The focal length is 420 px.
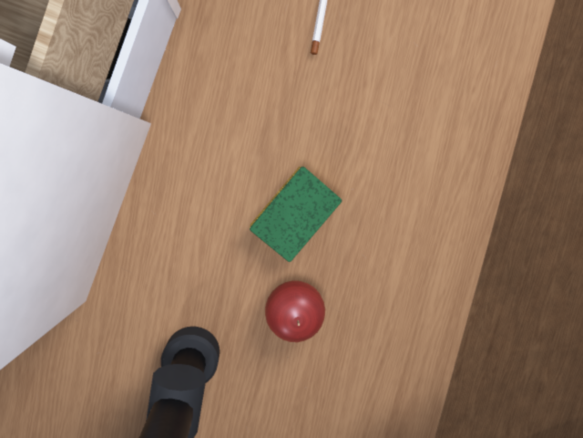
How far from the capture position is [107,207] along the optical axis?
46.6 centimetres

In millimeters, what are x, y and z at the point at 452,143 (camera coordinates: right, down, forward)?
(206, -96, 540)

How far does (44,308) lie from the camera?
0.39 meters

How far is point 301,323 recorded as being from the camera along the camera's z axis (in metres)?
0.48

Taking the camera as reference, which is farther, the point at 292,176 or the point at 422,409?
the point at 422,409

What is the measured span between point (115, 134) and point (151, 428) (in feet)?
0.87

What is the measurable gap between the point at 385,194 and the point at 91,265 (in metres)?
0.37

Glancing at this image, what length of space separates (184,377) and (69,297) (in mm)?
156

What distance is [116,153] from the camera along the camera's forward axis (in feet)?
1.39

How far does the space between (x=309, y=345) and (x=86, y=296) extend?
28.9cm

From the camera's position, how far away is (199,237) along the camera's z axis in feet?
1.73

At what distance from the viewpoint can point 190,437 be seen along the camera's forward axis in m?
0.42

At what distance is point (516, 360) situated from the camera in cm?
159.5

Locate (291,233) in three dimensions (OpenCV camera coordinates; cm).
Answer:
(-0.1, 1.7, 50.2)

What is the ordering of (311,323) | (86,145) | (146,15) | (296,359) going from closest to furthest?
(86,145) → (146,15) → (311,323) → (296,359)

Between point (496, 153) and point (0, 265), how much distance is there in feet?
1.79

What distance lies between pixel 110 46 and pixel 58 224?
154mm

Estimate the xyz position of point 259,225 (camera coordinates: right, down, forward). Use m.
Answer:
(-0.038, 0.008, 0.498)

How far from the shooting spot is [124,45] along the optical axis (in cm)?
39.1

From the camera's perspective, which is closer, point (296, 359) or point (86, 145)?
point (86, 145)

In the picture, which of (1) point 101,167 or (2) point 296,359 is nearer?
(1) point 101,167

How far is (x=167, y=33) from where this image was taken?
475 millimetres

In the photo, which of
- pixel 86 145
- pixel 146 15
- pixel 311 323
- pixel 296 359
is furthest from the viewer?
pixel 296 359
